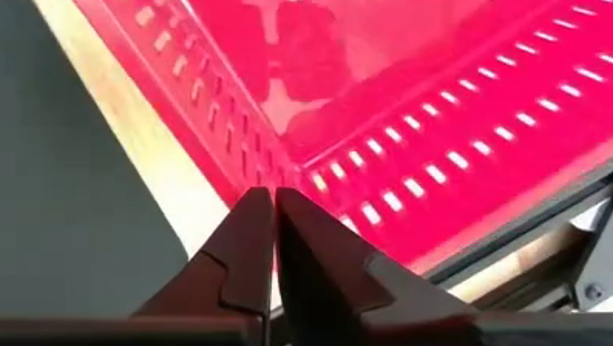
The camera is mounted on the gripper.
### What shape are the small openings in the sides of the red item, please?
They are short, narrow slots.

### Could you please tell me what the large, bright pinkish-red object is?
It looks like a plastic basket.

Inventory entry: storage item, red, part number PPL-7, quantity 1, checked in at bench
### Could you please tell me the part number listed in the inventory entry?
The part number listed is PPL-7.

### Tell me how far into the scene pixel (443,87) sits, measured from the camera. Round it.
19 cm

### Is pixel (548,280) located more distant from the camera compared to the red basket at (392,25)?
yes

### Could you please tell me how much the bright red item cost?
Sorry, the photo can't show that.

